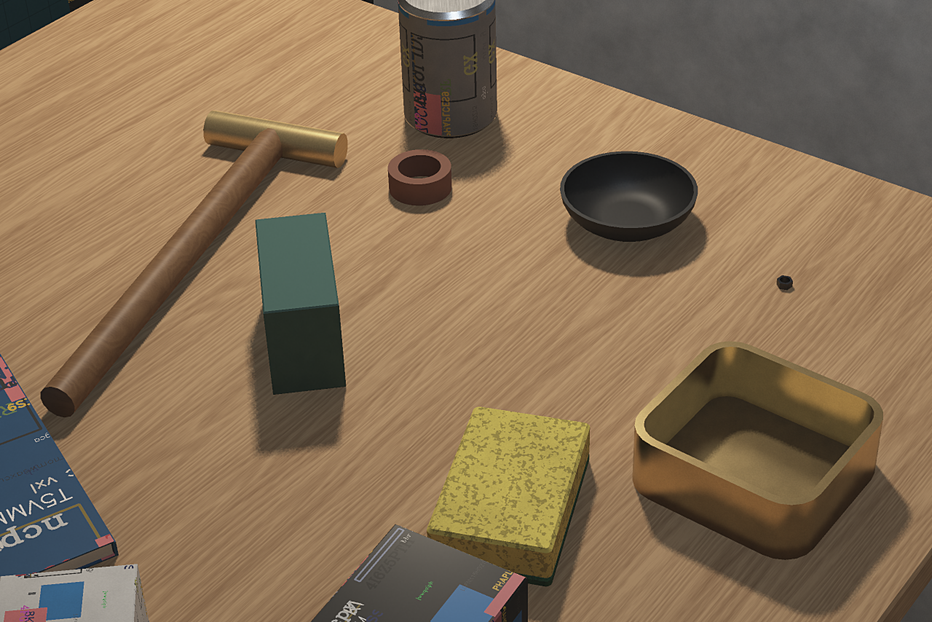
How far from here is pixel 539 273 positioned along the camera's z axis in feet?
4.05

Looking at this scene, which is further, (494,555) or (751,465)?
(751,465)

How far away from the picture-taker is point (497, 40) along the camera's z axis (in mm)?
1849

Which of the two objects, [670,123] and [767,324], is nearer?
[767,324]

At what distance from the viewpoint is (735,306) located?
3.931 feet

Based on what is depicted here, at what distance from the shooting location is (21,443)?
1089 mm

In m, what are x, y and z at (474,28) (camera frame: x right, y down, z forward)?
(0.006, -0.211, 1.320)

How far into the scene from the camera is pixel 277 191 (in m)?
1.32

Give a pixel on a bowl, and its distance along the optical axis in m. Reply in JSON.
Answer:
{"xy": [628, 195], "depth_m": 1.300}

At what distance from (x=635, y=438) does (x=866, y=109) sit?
678mm

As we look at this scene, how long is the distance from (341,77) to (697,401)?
49.8 centimetres

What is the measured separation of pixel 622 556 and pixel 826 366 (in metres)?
0.22

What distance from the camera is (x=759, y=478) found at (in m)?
1.06

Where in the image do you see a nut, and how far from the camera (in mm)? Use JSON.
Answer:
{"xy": [784, 282], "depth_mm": 1210}

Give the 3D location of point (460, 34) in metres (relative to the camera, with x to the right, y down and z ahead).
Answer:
(-0.004, -0.207, 1.318)

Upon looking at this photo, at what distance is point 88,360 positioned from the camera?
3.715 ft

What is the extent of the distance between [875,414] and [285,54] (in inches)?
25.85

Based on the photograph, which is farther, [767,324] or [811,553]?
[767,324]

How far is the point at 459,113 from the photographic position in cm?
135.9
